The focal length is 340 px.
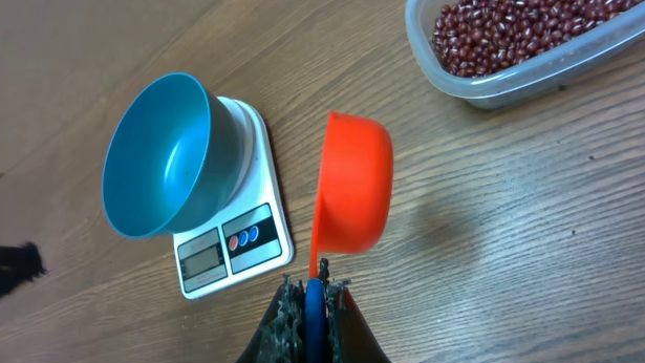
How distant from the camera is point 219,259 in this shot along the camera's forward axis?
1.195 ft

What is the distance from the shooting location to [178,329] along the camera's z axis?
0.394 meters

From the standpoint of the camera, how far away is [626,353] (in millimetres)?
201

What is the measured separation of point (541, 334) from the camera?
0.733 ft

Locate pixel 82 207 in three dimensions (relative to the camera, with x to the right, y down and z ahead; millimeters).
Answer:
(-414, 44, 585)

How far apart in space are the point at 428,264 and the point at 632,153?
156mm

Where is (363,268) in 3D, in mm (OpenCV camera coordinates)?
(36, 76, 299)

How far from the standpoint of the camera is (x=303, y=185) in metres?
0.355

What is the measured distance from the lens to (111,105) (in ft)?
2.061

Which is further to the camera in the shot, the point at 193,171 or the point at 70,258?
the point at 70,258

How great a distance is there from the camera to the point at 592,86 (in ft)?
0.798

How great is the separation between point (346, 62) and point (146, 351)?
41.6cm

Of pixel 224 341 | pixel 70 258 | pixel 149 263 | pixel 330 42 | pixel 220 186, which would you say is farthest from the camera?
pixel 70 258

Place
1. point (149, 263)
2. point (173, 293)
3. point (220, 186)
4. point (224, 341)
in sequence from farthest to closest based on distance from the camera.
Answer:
point (149, 263)
point (173, 293)
point (224, 341)
point (220, 186)

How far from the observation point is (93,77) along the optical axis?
24.45 inches

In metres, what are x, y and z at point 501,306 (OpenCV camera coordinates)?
(0.127, 0.089, 0.239)

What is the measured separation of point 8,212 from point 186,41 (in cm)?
59.7

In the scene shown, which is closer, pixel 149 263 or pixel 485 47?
pixel 485 47

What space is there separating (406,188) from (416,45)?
0.385 feet

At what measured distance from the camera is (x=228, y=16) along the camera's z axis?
50.4 cm

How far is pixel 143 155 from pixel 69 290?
0.314 metres

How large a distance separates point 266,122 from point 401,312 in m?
0.255
